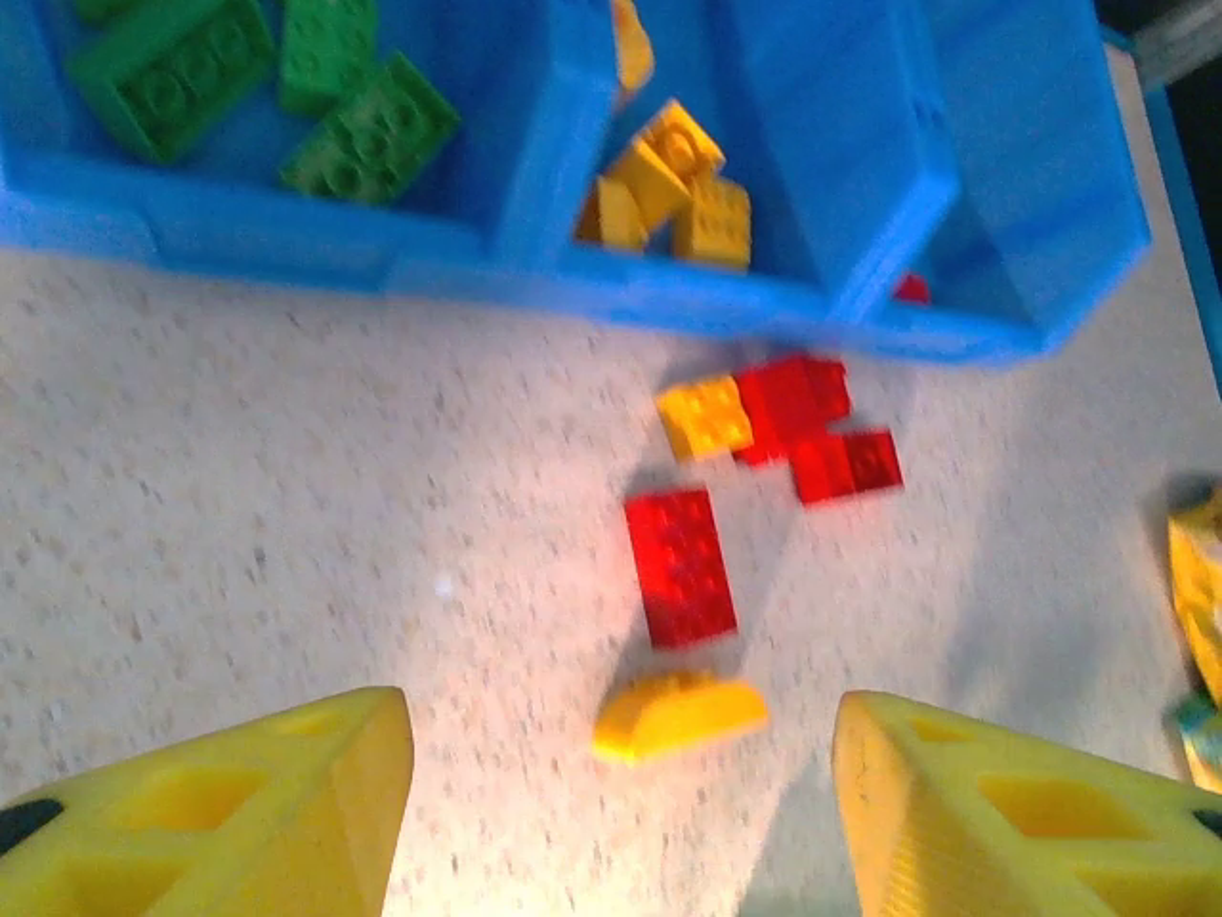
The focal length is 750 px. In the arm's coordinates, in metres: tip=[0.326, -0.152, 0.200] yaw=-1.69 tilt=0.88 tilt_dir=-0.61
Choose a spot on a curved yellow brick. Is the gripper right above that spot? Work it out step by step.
Curved yellow brick: at (676, 713)
Where the gripper would land: (349, 688)
Error right in the picture ≈ 0.111 m
Error up in the picture ≈ -0.009 m
Picture right, in the arm's axes = (cos(yaw), sin(yaw)) = (cos(-1.69), sin(-1.69)) = (-0.119, -0.993)
Picture up, in the arm's axes = (-sin(yaw), cos(yaw)) = (0.993, -0.119)
Move = error right * picture right + error up * picture up = 0.111 * (-0.119, -0.993) + (-0.009) * (0.993, -0.119) = (-0.022, -0.109) m
Goal = tip + move = (0.326, -0.152) + (-0.022, -0.109) = (0.304, -0.261) m
Length of the move = sqrt((-0.022)^2 + (-0.109)^2) = 0.111 m
Lined up (within 0.02 m)? 0.111 >= 0.02, so no
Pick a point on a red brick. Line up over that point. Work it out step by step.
Red brick: at (682, 564)
Where the gripper would land: (349, 688)
Error right in the picture ≈ 0.121 m
Error up in the picture ≈ 0.048 m
Picture right, in the arm's axes = (cos(yaw), sin(yaw)) = (cos(-1.69), sin(-1.69)) = (-0.119, -0.993)
Picture up, in the arm's axes = (-sin(yaw), cos(yaw)) = (0.993, -0.119)
Move = error right * picture right + error up * picture up = 0.121 * (-0.119, -0.993) + 0.048 * (0.993, -0.119) = (0.033, -0.126) m
Goal = tip + move = (0.326, -0.152) + (0.033, -0.126) = (0.359, -0.278) m
Length of the move = sqrt(0.033^2 + (-0.126)^2) = 0.130 m
Lined up before the move (within 0.02 m)? 0.130 >= 0.02, so no
